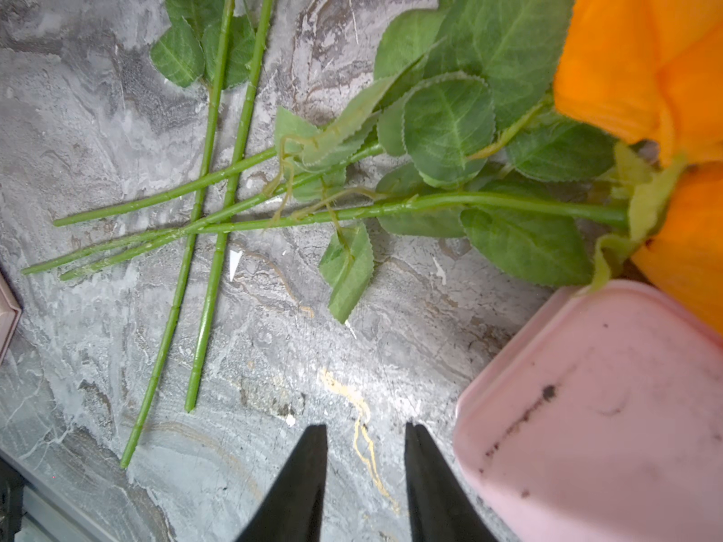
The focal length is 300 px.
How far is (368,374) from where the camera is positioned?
0.526 ft

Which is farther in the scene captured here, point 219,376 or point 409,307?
point 219,376

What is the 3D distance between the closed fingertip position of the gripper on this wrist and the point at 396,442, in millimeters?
70

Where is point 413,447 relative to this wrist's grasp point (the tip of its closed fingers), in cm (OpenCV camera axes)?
(1.2, -0.3, -1.0)

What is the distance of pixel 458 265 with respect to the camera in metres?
0.141

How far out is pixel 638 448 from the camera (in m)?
0.093

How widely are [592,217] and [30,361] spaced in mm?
446

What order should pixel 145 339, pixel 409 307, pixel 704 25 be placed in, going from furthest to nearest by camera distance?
pixel 145 339, pixel 409 307, pixel 704 25

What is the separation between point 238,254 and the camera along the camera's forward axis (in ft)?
0.630

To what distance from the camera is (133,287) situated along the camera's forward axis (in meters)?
0.233

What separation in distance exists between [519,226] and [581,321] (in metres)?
0.037

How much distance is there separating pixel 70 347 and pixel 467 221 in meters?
0.336

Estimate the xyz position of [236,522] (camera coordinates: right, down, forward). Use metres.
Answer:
(-0.080, 0.151, 0.199)

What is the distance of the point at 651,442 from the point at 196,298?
0.233 m

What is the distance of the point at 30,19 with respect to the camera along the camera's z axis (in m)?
0.279

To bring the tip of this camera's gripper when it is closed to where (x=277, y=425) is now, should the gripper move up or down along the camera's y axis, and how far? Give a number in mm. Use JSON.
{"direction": "down", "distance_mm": 37}

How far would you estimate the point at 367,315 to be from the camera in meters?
0.160

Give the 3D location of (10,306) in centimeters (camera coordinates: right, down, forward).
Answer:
(-32.8, 3.1, 29.1)

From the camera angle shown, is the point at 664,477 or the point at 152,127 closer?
the point at 664,477

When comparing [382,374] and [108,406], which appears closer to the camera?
[382,374]

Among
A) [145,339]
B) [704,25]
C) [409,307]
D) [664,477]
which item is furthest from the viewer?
[145,339]

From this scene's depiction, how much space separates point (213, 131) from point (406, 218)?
139mm

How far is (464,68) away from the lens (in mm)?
102

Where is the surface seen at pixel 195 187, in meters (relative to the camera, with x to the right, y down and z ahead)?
(-0.103, -0.048, 0.190)

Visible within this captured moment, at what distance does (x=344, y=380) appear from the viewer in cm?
16.6

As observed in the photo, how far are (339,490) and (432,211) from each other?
0.150 metres

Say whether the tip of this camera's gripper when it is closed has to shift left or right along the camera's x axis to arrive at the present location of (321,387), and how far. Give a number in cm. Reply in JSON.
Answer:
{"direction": "left", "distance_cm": 2.5}
